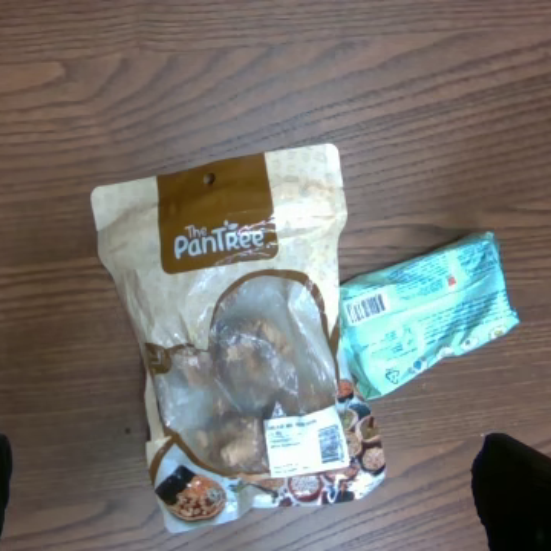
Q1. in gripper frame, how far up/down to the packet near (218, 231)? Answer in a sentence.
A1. The up/down offset of the packet near (218, 231) from the tool axis, in the end effector's frame, is 32 millimetres down.

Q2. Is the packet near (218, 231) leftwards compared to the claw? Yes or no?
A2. yes

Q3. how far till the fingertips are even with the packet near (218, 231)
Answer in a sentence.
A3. Depth-wise, along the approach, the packet near (218, 231) lies in front of the fingers by 201 millimetres.

